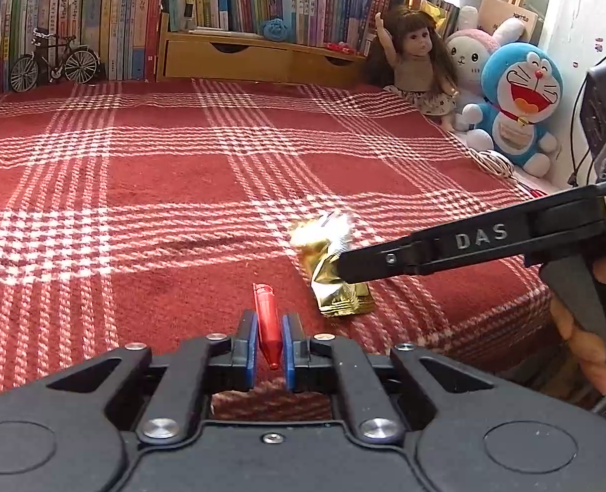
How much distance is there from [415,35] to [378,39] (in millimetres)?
80

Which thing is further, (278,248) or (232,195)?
(232,195)

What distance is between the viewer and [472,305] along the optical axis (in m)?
0.264

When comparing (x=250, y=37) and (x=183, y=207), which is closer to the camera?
(x=183, y=207)

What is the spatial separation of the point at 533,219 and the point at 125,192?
281 mm

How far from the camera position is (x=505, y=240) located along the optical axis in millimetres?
132

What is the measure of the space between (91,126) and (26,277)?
9.72 inches

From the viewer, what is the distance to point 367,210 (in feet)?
1.132

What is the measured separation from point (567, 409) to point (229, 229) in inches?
9.63

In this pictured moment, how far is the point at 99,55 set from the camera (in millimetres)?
543

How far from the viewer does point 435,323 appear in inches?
9.50

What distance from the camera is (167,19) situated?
1.771 feet

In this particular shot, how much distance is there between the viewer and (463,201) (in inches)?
16.11

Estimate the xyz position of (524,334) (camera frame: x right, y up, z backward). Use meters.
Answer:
(0.228, -0.092, -0.325)

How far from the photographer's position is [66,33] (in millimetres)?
481

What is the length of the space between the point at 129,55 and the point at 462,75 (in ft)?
2.230

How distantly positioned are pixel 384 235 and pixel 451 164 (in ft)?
0.928

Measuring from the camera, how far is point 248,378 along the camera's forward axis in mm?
100

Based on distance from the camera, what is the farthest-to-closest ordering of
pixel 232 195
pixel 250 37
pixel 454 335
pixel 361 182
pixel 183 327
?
pixel 250 37
pixel 361 182
pixel 232 195
pixel 454 335
pixel 183 327

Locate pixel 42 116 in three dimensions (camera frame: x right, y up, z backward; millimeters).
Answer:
(-330, 164, -367)

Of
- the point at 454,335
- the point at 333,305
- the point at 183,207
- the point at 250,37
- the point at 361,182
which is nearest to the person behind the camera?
the point at 333,305

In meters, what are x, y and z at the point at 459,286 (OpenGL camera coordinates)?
(0.124, -0.033, -0.275)

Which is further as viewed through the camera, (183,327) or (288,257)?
(288,257)
